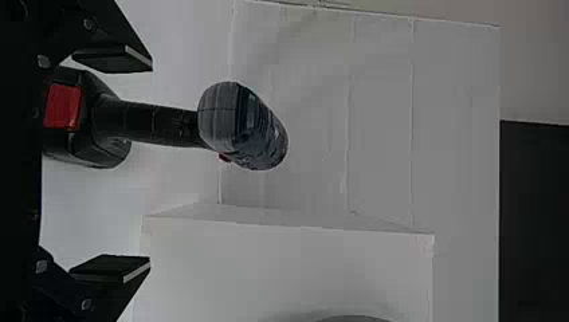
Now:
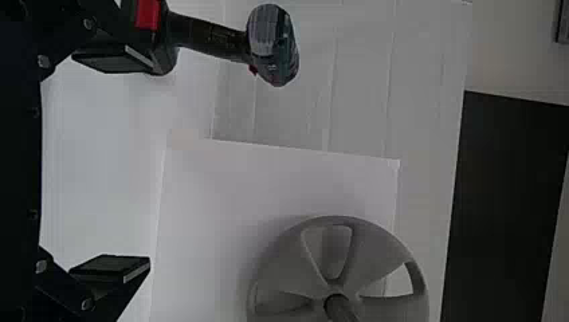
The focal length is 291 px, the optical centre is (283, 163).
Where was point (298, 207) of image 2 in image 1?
[305, 302]
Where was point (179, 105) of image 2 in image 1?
[163, 177]
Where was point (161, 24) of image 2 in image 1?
[85, 118]
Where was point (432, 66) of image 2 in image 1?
[459, 98]
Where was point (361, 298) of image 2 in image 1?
out of view
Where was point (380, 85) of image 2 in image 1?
[402, 122]
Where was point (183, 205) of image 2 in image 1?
[162, 305]
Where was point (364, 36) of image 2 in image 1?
[380, 72]
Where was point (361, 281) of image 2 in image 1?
out of view
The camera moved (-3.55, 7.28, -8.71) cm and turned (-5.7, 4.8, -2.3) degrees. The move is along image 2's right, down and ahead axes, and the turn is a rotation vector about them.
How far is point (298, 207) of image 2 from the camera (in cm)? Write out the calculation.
Same point in image 1: (305, 302)
Lens distortion: small
Corrected for the turn = (305, 302) rotated by (5.7, -4.8, 2.3) degrees = (275, 268)
Parallax in y = 268 - 207 = 61 px
Pixels from centre = 268 - 163 = 105 px
Depth = (focal length × move down - pixels from centre × move ahead) / parallax = (291 × 7.28 - 105 × (-8.71)) / 61 = (2118.48 - (-914.55)) / 61 = 3033.03 / 61 = 49.7 cm
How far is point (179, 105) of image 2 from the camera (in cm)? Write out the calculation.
Same point in image 1: (163, 177)
Lens distortion: small
Corrected for the turn = (163, 177) rotated by (5.7, -4.8, 2.3) degrees = (133, 142)
Parallax in x = 133 - 179 = -46 px
Pixels from centre = 133 - 283 = -150 px
Depth = (focal length × move right - pixels from centre × move ahead) / parallax = (291 × (-3.55) - (-150) × (-8.71)) / (-46) = (-1033.05 - 1306.5) / (-46) = -2339.55 / (-46) = 50.9 cm
